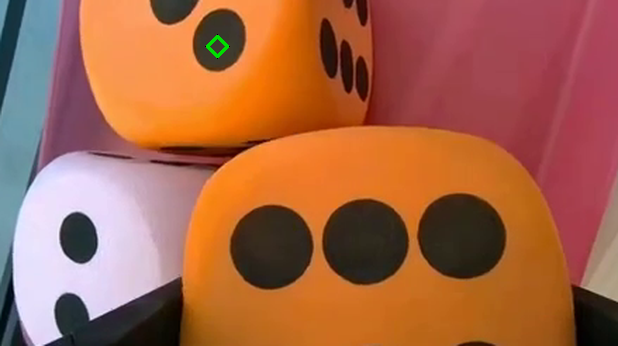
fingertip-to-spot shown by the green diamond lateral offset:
Left: 3.8cm.
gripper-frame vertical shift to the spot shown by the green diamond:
Up: 5.7cm.
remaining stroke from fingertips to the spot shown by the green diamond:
3.7cm.
